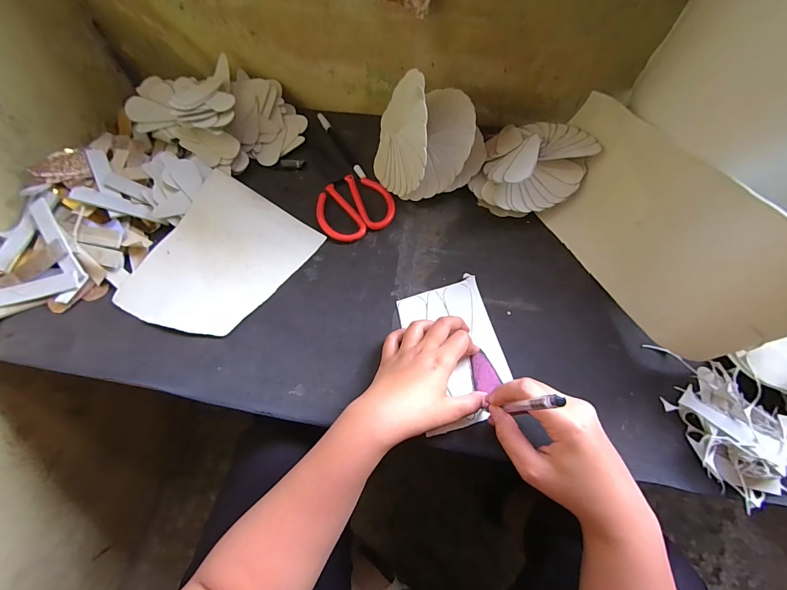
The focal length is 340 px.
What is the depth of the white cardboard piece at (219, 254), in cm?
40.6
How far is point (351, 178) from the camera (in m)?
0.470
